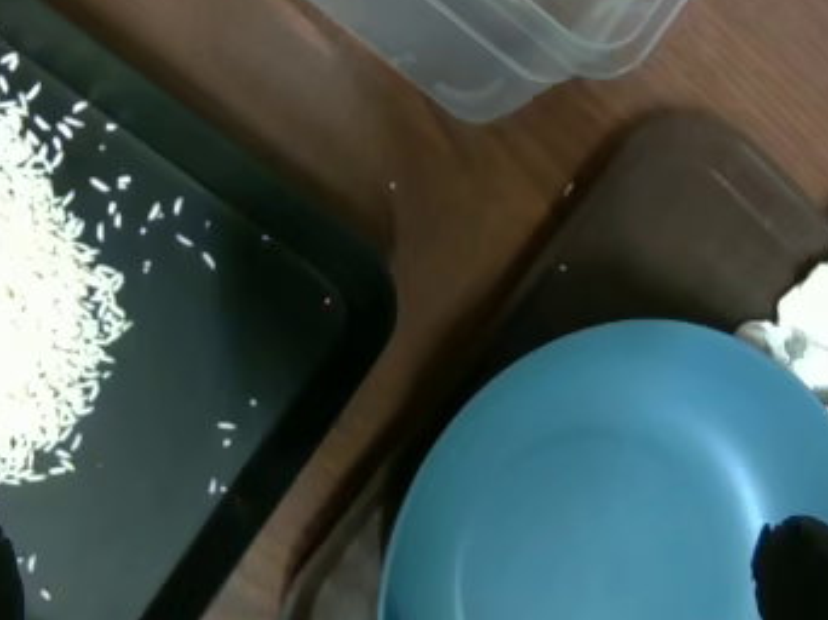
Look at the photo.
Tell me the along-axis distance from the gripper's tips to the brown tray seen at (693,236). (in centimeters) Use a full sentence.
Counting only the direction the gripper points, the brown tray seen at (693,236) is ahead of the jaw tips by 25.1 centimeters.
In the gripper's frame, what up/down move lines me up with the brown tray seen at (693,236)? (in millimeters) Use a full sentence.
The TCP, moving up or down in the gripper frame to center on the brown tray seen at (693,236), needs to go 62 millimeters down.
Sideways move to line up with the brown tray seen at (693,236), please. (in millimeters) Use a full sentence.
The side offset from the fingertips to the brown tray seen at (693,236) works out to 137 millimeters to the right.
